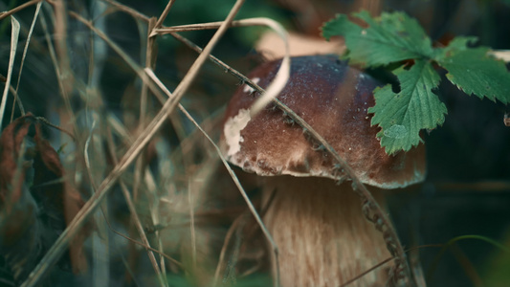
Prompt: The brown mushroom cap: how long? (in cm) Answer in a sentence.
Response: Measured along its longest side, the brown mushroom cap is about 7.5 cm.

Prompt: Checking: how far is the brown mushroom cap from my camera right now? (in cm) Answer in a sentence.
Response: The camera sees the brown mushroom cap at a depth of 17.9 cm.

